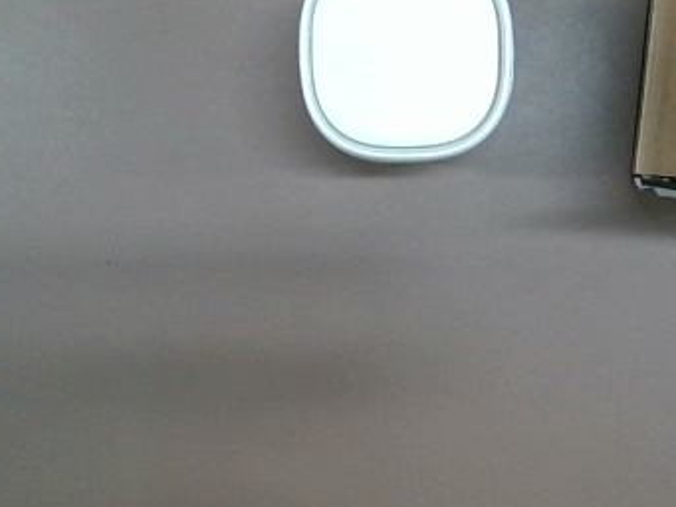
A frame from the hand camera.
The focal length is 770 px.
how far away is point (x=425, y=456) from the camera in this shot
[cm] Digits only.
64.2
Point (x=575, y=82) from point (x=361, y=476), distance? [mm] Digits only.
372
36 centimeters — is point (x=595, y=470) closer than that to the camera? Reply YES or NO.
NO
